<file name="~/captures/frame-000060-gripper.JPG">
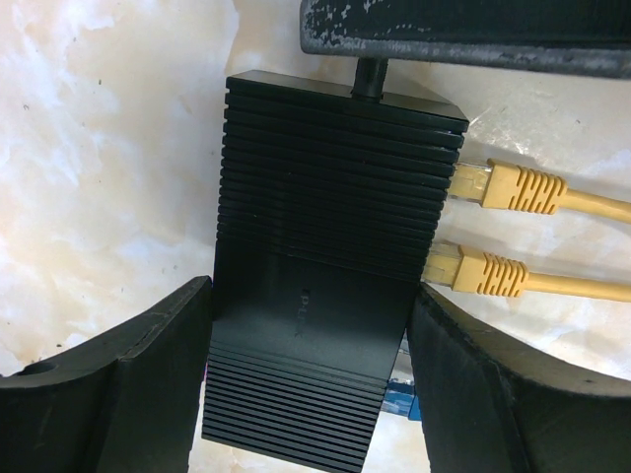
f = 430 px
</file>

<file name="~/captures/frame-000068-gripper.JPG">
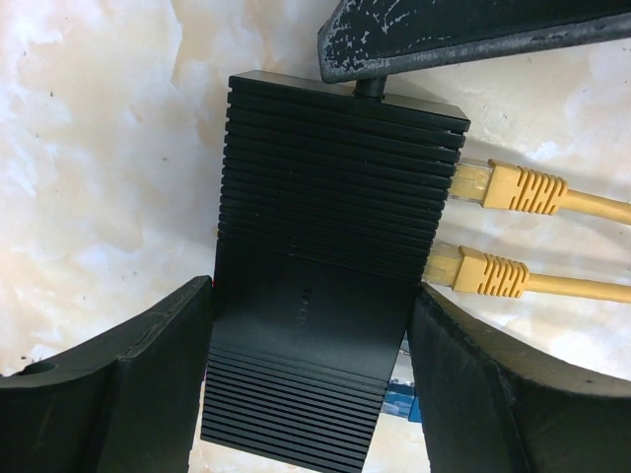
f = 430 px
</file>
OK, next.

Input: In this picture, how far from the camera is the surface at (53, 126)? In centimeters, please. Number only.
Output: 15.5
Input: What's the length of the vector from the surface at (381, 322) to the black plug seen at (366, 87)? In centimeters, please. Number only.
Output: 7.1
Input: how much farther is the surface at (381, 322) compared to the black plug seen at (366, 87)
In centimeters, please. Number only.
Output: 2.2
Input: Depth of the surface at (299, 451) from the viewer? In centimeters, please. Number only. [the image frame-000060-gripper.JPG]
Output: 16.6
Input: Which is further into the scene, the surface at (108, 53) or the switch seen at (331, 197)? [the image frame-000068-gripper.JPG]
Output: surface at (108, 53)
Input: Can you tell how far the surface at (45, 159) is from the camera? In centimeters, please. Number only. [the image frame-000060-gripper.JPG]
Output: 16.1
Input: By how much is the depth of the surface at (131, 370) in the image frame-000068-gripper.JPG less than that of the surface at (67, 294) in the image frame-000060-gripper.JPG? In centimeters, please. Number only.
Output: 10.7
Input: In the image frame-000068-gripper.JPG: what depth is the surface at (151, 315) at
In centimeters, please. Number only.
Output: 10.7
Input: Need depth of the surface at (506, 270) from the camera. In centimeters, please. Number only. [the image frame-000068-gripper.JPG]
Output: 13.5
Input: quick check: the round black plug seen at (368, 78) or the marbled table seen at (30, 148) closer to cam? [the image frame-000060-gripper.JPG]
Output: round black plug
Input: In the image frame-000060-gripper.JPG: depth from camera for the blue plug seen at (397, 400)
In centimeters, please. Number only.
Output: 16.3
